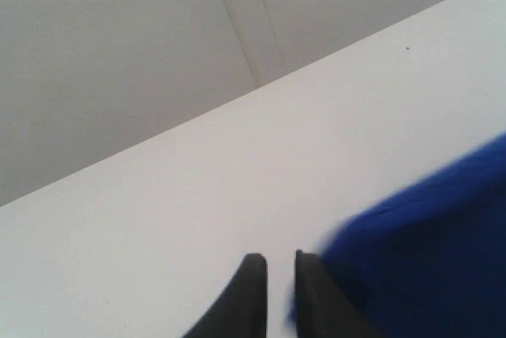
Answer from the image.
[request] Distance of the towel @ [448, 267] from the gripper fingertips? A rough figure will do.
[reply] Something like 11 cm.
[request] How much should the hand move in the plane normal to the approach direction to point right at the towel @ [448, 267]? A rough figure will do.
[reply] Move 8 cm to the right and 4 cm down.
